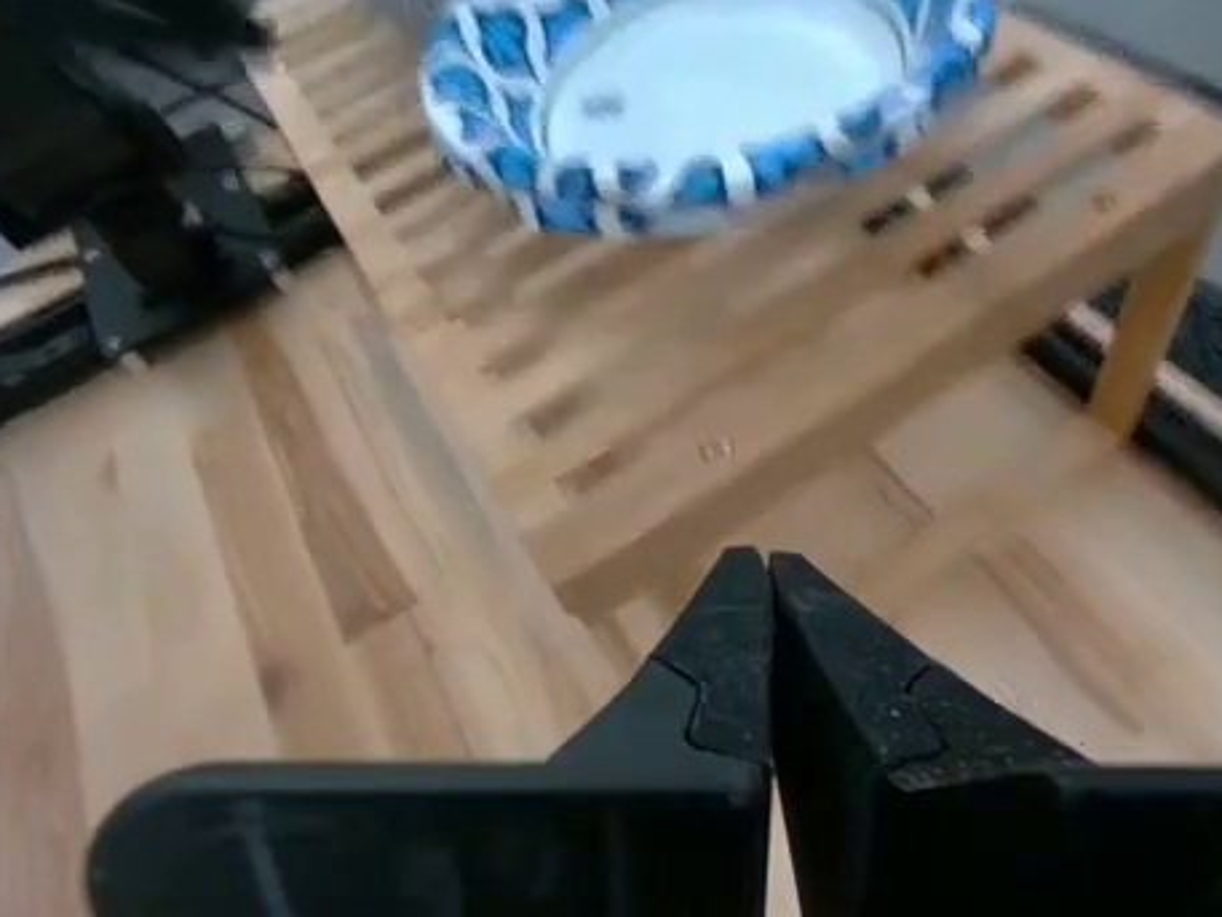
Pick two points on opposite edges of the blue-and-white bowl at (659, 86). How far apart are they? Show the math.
True size: about 16.0 cm
Edges: (423, 96), (955, 96)
Size in pixels = 955 - 423 = 532 px
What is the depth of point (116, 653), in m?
0.443
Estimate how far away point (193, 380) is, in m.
0.552
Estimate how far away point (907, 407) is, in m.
0.263
